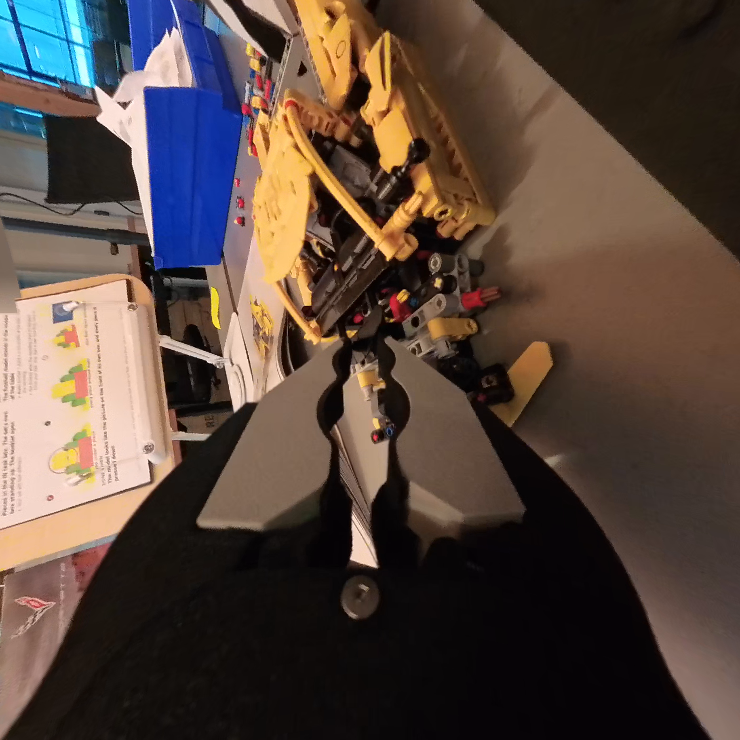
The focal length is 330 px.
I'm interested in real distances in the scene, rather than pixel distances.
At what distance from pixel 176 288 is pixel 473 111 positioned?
13.275ft

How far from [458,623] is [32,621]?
471 mm

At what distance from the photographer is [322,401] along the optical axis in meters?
0.095

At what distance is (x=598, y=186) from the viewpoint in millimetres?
105

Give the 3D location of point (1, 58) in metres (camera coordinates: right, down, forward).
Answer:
(-4.604, -3.885, 4.044)

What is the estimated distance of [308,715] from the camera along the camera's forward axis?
39 millimetres

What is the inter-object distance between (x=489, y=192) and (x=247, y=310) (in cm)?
40.0

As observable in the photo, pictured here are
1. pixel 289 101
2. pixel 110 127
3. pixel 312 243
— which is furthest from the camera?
pixel 110 127

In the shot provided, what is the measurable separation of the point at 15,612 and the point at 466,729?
0.480m

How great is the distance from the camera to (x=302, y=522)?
2.64 inches

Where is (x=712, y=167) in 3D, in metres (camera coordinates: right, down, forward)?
(0.077, -0.046, 0.074)

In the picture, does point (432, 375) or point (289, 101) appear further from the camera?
point (289, 101)

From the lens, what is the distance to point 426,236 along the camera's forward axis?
0.139m

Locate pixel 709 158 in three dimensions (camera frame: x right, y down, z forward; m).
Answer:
(0.077, -0.048, 0.074)

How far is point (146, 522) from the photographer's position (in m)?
0.063

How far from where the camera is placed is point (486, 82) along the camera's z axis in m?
0.134

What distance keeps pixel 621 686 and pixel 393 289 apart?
0.139 metres

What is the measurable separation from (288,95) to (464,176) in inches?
3.19

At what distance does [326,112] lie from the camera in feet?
0.476

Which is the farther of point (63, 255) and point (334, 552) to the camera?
point (63, 255)

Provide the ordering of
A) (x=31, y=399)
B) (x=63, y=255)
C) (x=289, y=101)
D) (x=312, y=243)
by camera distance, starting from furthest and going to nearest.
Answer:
(x=63, y=255)
(x=31, y=399)
(x=312, y=243)
(x=289, y=101)

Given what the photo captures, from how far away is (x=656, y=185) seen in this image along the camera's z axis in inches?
3.70
